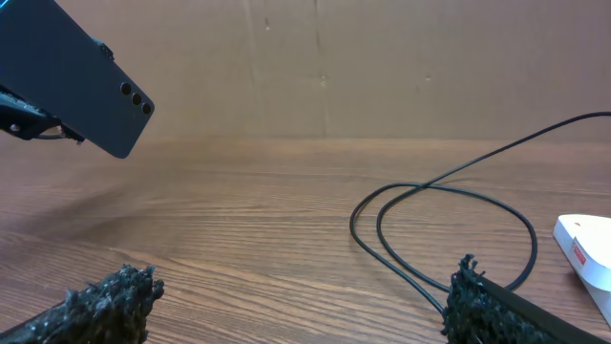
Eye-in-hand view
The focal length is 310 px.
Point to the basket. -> Not visible.
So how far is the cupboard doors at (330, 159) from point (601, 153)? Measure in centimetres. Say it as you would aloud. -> No cupboard doors in view.
